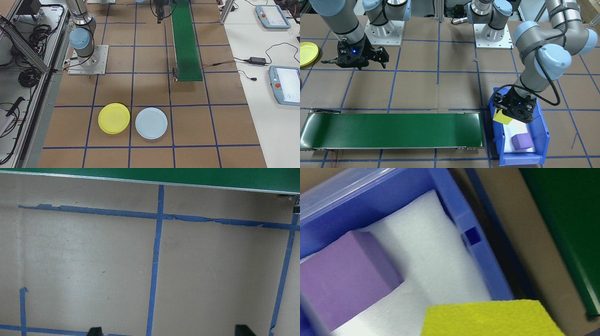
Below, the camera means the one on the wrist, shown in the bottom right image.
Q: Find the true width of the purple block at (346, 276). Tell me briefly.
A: Around 7.7 centimetres, I'd say.
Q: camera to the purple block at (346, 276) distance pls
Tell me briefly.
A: Roughly 24.8 centimetres from the viewpoint.
